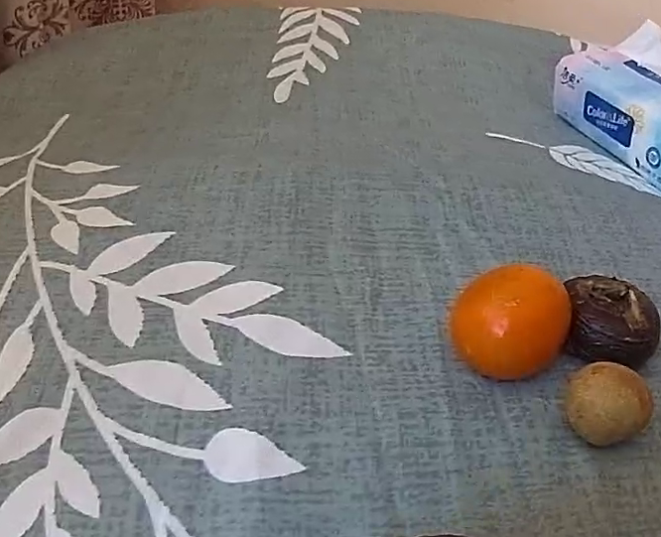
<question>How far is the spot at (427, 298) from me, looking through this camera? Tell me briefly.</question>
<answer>The camera is separated from the spot at (427, 298) by 226mm.</answer>
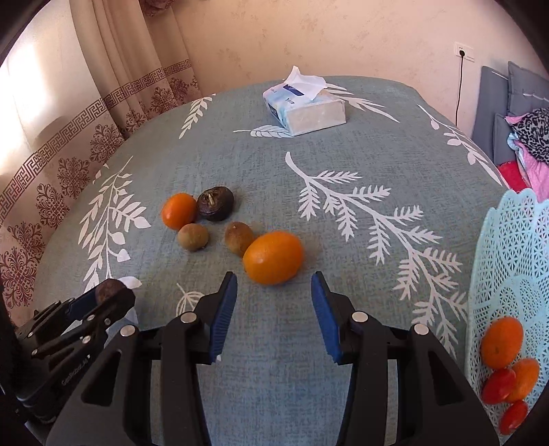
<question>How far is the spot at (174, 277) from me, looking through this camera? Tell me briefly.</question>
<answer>The camera is separated from the spot at (174, 277) by 178mm.</answer>
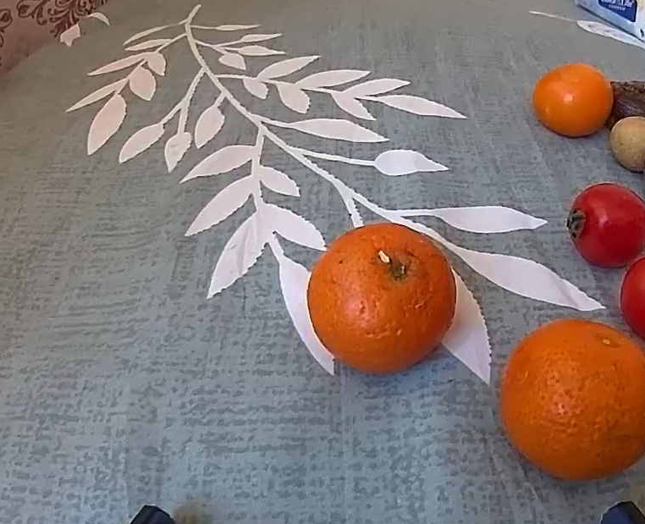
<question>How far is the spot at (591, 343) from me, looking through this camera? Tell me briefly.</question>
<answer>The camera is separated from the spot at (591, 343) by 101mm.</answer>
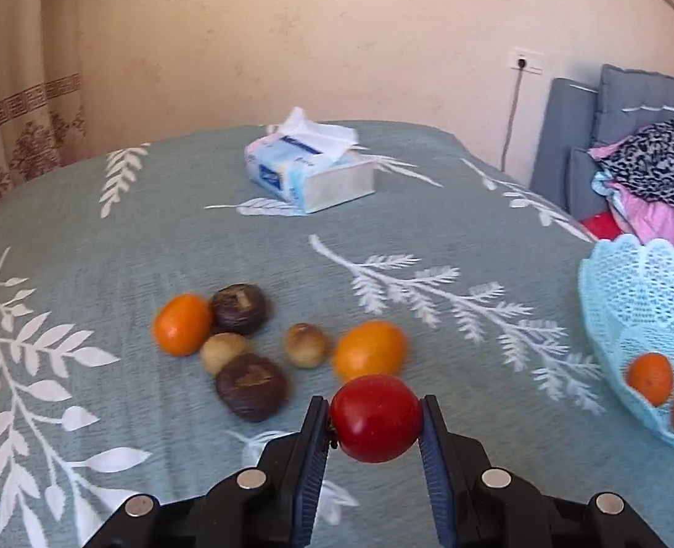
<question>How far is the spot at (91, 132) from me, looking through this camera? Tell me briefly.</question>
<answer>The camera is separated from the spot at (91, 132) by 903mm.</answer>
